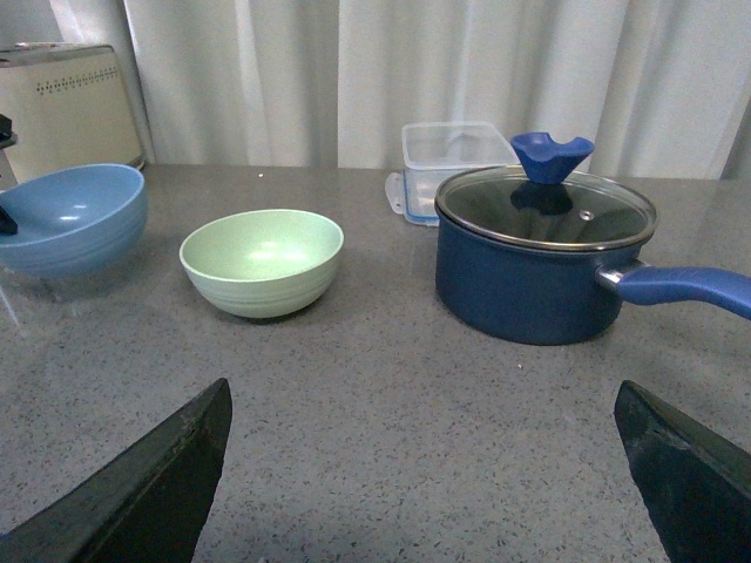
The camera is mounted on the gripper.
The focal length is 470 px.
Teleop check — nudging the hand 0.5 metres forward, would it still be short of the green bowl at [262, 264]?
No.
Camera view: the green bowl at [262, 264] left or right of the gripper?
From the hand's current position, the green bowl at [262, 264] is to the left.
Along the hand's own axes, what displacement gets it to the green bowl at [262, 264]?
The hand-frame displacement from the fingertips to the green bowl at [262, 264] is 0.118 metres left, 0.135 metres down and 0.320 metres forward.
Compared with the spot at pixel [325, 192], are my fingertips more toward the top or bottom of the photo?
The fingertips are nearer the bottom of the photo than the spot at pixel [325, 192].
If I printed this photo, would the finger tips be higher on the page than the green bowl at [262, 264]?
No.
